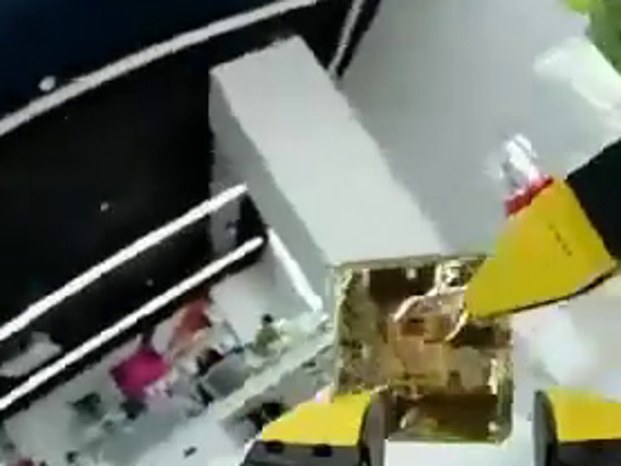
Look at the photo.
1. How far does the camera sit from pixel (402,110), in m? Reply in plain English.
3.15 meters or so.
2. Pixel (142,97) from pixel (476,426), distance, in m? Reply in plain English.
Estimated: 3.19 meters.
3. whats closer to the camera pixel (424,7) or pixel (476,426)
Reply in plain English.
Pixel (476,426) is closer to the camera.
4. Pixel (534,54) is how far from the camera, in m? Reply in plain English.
Roughly 2.15 meters from the viewpoint.
